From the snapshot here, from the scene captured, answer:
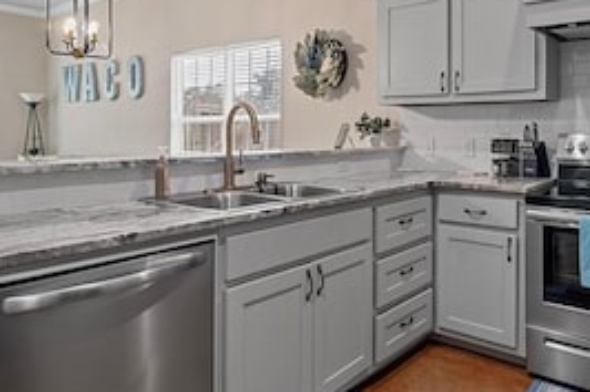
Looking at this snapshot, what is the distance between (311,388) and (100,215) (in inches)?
41.5

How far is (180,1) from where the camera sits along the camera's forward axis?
5525mm

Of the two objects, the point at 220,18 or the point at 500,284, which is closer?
the point at 500,284

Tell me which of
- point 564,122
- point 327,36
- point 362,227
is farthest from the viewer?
point 327,36

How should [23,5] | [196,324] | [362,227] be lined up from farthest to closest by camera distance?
[23,5], [362,227], [196,324]

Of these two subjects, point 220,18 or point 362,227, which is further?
point 220,18

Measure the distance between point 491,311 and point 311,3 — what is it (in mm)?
2797

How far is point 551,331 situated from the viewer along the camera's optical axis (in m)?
2.40

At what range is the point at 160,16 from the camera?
5.83 meters

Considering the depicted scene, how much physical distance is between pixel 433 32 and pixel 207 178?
5.38 ft

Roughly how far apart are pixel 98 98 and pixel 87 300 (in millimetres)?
5763

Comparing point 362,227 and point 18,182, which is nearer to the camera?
point 18,182

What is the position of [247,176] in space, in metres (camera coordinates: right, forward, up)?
(-0.21, 2.74, 0.12)

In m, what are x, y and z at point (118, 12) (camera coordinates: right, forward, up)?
(-2.06, 6.49, 2.27)

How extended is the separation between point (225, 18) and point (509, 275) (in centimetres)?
369

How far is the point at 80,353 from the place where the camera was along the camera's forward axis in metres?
1.53

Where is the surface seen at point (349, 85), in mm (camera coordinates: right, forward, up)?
(446, 3891, 865)

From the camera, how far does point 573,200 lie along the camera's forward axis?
2.24m

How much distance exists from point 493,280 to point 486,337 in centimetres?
31

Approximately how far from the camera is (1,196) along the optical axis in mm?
1979

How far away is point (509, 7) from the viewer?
106 inches

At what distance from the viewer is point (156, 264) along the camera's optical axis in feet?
5.40

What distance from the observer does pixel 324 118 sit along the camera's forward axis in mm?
4134
